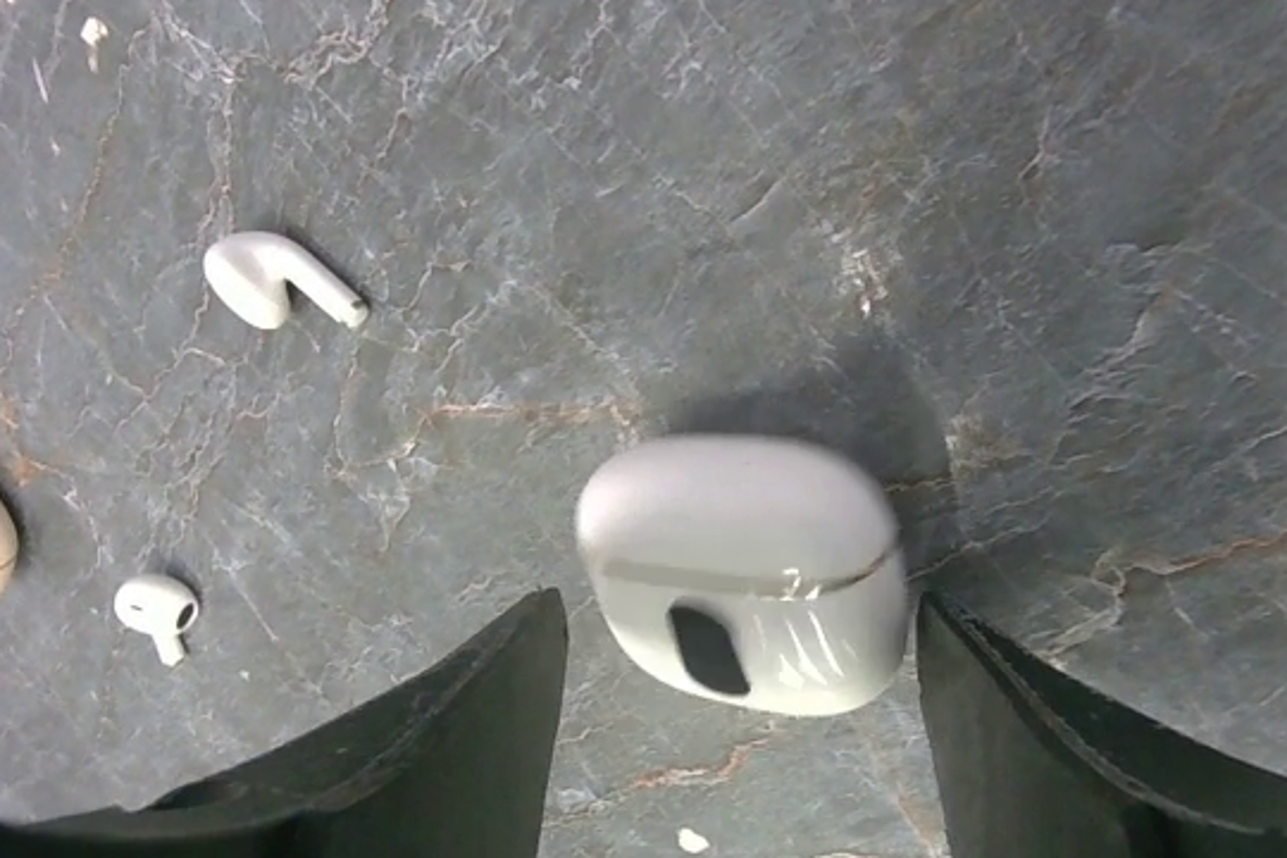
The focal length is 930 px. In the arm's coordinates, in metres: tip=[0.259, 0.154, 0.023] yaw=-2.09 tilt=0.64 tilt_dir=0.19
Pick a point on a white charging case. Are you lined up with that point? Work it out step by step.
White charging case: pixel (742, 558)
Where the gripper would land, going straight down: (744, 613)
Gap right in the image: about 0.004 m
Gap up in the image: about 0.015 m
Image right, in the arm's axes = (cos(yaw), sin(yaw)) = (cos(-2.09), sin(-2.09)) = (-0.496, -0.868)
Image up, in the arm's axes = (-sin(yaw), cos(yaw)) = (0.868, -0.496)
Move = gap right * image right + gap up * image up = 0.004 * (-0.496, -0.868) + 0.015 * (0.868, -0.496) = (0.011, -0.011) m
New position = tip + move = (0.259, 0.154) + (0.011, -0.011) = (0.270, 0.143) m
Distance to move = sqrt(0.011^2 + (-0.011)^2) = 0.016 m
Lined up (within 0.02 m)? 0.016 < 0.02, so yes
